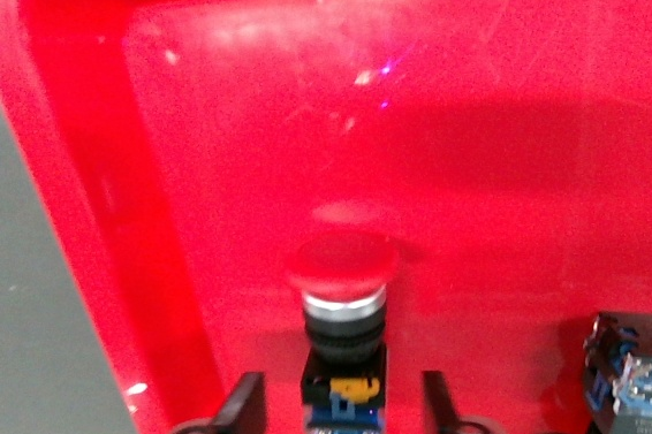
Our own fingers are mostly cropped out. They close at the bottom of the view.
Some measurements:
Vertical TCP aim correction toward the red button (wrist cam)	up
